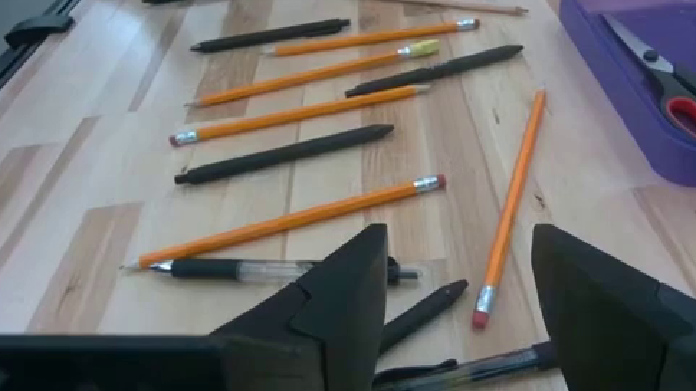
the black pen at pixel (496, 55) left/right of gripper = right
fingertip move to the black grip at pixel (187, 268) = 13.2 centimetres to the left, 8.2 centimetres down and 11.3 centimetres forward
gripper advance to level with the black pen at pixel (496, 55) = 27.3 centimetres
